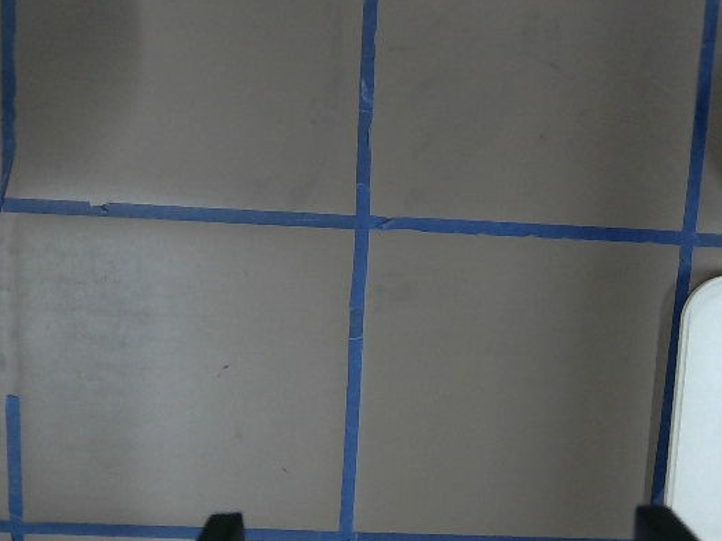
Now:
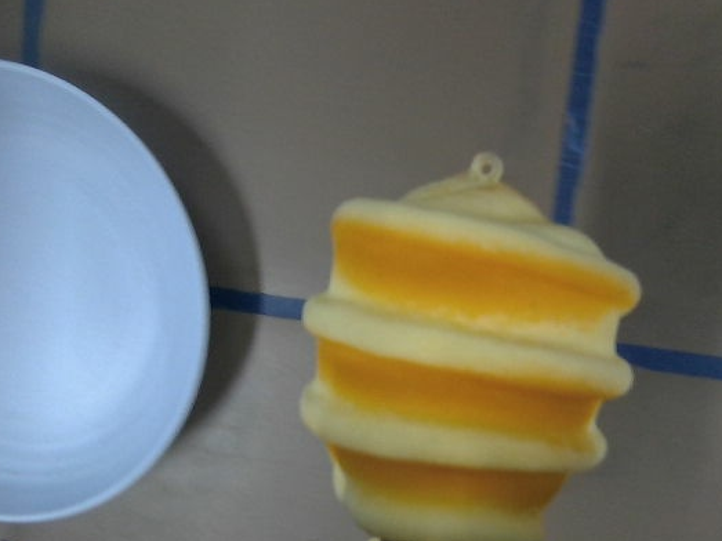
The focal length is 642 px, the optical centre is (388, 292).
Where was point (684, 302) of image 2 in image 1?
[440, 189]
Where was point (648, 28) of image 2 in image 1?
[400, 26]
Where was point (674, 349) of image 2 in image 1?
[437, 218]
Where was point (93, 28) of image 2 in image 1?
[48, 40]
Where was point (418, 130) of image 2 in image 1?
[270, 95]
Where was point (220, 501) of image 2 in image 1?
[164, 349]
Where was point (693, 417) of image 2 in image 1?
[453, 258]
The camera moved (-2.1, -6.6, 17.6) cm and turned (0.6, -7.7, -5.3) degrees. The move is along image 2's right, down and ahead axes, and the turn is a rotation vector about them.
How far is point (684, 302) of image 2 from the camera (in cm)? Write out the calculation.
Same point in image 1: (440, 189)
Lens distortion: small
Without the rotation = (440, 189) rotated by (-0.6, 7.7, 5.3) degrees = (537, 203)
Parallax in x = 537 - 684 = -147 px
Pixels from centre = 537 - 388 = 149 px
Depth = (focal length · move right - pixels from centre · move ahead) / parallax = (642 · (-2.1) - 149 · 17.6) / (-147) = (-1348.2 - 2622.4) / (-147) = -3970.6 / (-147) = 27.0 cm
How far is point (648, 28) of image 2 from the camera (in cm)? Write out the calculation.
Same point in image 1: (400, 26)
Lens distortion: small
Without the rotation = (400, 26) rotated by (-0.6, 7.7, 5.3) degrees = (511, 36)
Parallax in x = 511 - 648 = -137 px
Pixels from centre = 511 - 388 = 123 px
Depth = (focal length · move right - pixels from centre · move ahead) / parallax = (642 · (-2.1) - 123 · 17.6) / (-137) = (-1348.2 - 2164.8) / (-137) = -3513 / (-137) = 25.6 cm
